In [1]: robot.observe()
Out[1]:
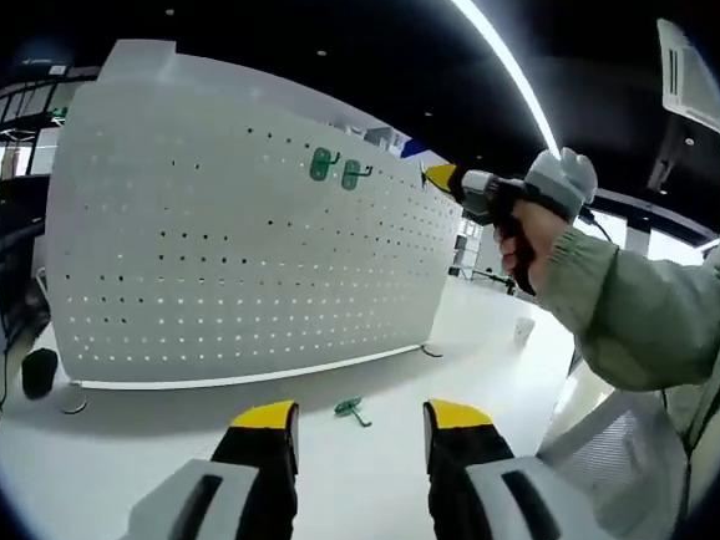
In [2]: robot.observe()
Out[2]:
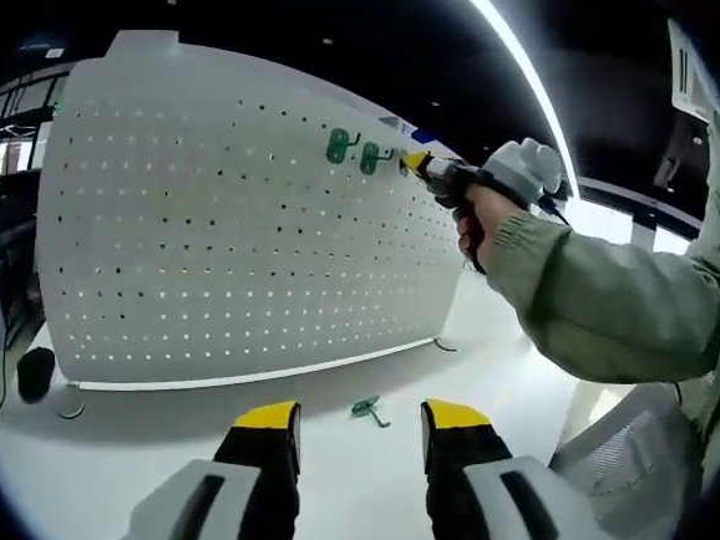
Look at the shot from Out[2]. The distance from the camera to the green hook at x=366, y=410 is 12 inches.
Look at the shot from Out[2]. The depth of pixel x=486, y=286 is 58 inches.
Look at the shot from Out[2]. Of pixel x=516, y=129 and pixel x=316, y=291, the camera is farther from pixel x=516, y=129.
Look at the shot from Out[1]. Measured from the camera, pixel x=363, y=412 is 13 inches away.
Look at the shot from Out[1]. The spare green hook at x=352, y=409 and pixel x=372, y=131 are 127 inches apart.
